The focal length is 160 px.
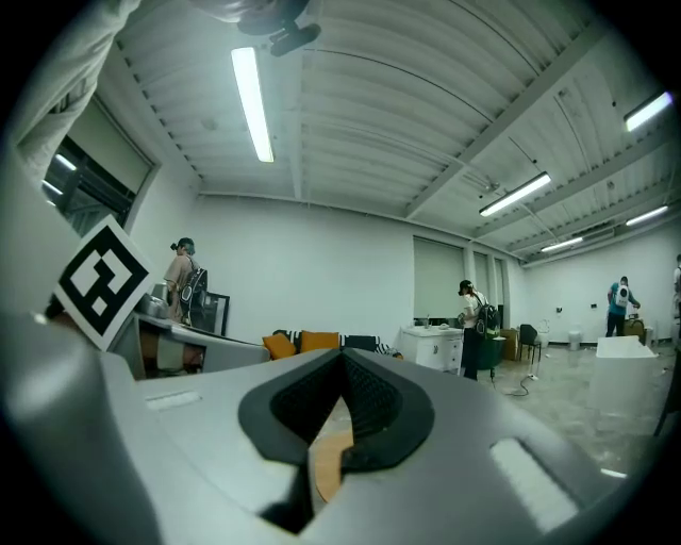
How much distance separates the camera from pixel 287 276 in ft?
7.509

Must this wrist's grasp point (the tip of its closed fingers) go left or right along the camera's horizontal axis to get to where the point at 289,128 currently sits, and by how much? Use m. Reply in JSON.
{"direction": "left", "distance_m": 0.529}

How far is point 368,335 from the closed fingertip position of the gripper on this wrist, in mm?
2460

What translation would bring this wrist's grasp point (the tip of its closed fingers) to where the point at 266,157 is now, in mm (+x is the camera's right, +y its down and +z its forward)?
(-812, -1207, 1297)

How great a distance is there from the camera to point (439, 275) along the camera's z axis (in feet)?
9.901

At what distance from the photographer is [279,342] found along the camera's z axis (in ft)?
5.643

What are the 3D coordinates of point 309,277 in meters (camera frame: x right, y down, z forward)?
(-0.522, 0.164, 2.349)

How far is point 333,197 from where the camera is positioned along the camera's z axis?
8.189 ft

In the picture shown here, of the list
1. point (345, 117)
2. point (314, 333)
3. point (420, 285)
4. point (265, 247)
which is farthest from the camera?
point (420, 285)

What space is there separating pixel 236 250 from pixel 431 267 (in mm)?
3526

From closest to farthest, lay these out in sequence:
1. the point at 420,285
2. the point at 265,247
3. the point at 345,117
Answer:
the point at 345,117
the point at 265,247
the point at 420,285

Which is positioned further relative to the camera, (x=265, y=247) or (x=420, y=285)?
(x=420, y=285)

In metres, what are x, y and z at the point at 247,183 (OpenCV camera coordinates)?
(-1.609, -1.375, 2.258)

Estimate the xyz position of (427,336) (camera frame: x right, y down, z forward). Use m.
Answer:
(1.172, 0.999, 2.011)

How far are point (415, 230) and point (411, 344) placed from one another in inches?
81.50

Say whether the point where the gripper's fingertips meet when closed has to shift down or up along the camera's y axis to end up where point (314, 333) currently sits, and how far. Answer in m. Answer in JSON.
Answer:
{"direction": "down", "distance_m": 0.848}

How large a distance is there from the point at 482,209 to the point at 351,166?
2.029m

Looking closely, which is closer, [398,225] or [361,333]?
[361,333]

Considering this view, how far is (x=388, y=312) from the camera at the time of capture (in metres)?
2.474

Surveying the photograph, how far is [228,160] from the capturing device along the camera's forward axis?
1759 millimetres

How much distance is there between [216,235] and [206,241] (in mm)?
190

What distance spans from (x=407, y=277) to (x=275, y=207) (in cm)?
255.7

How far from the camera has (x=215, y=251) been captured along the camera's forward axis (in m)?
2.129

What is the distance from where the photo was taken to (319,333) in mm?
2057

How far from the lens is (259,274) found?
2.209 m

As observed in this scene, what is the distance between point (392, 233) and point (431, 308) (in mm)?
1623
